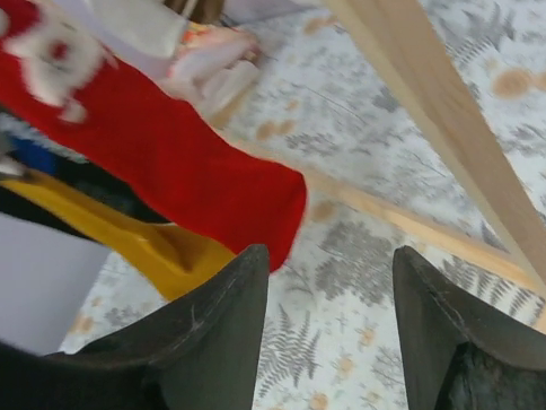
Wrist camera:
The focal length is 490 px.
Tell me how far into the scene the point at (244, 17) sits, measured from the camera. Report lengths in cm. approximately 94.8 centimeters
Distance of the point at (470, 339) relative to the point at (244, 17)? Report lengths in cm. approximately 95.8 centimeters
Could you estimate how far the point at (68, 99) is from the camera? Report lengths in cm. approximately 26.2 centimeters
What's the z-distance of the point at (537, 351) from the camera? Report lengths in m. approximately 0.065 meters
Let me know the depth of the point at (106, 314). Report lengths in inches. approximately 30.3 inches
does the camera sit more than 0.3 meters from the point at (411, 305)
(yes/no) no
